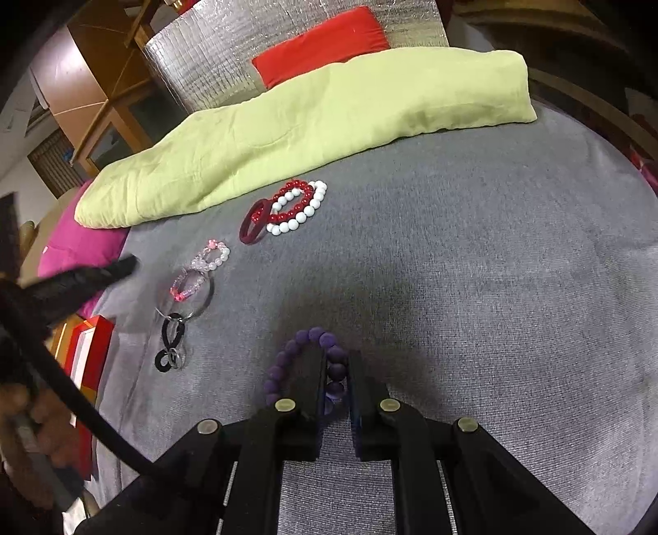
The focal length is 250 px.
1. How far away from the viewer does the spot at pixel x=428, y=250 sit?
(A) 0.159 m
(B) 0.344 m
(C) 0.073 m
(A) 0.159 m
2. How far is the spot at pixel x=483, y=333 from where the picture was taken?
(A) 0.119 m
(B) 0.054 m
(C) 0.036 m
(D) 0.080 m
(A) 0.119 m
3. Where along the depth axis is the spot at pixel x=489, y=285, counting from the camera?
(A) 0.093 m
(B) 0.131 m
(B) 0.131 m
